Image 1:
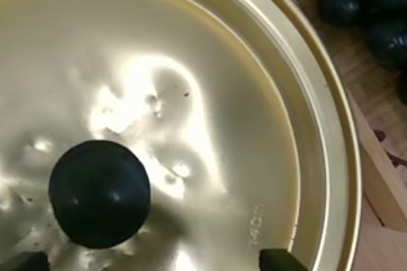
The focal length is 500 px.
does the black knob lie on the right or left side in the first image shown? left
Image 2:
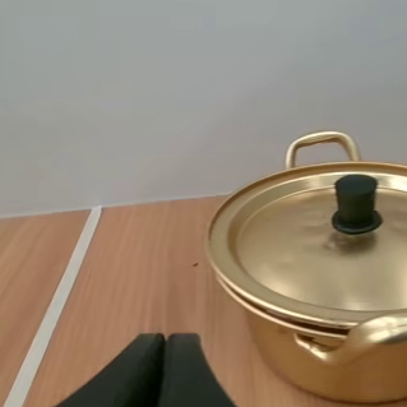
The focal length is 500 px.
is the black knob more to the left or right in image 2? right
